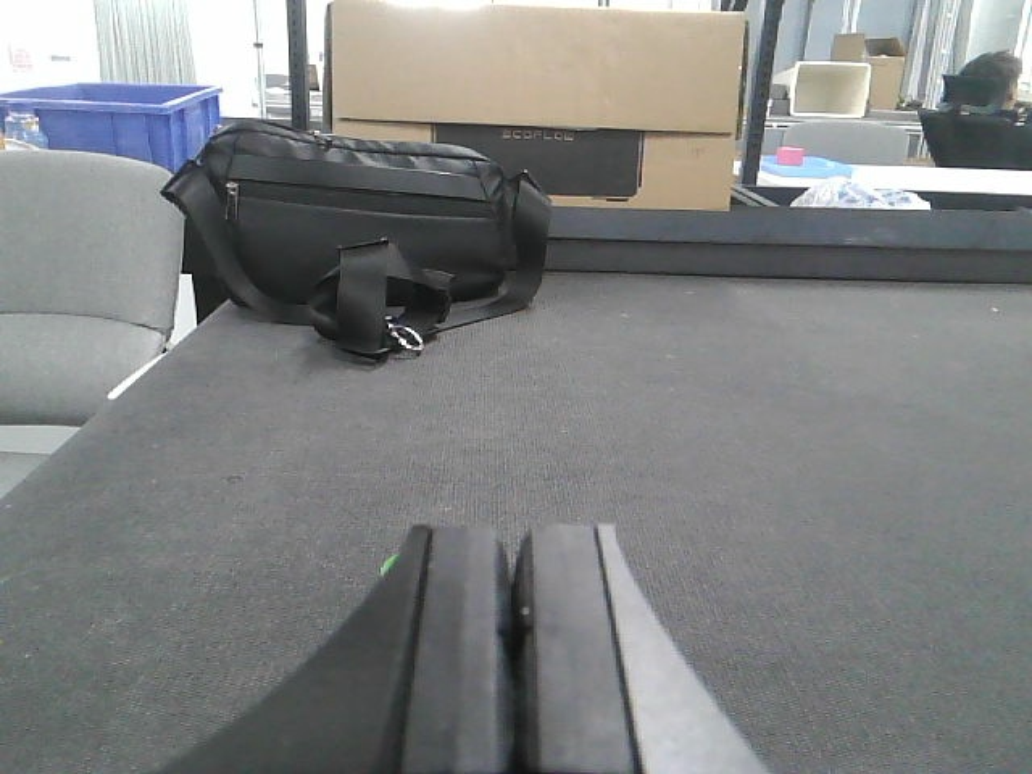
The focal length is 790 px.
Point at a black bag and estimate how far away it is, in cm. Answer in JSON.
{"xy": [363, 218], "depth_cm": 73.8}
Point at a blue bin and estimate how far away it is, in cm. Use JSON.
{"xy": [113, 118], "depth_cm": 130.4}
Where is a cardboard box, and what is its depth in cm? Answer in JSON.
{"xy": [532, 73], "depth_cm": 86.1}
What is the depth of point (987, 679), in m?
0.32
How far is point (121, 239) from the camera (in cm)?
108.6
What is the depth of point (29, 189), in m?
1.10
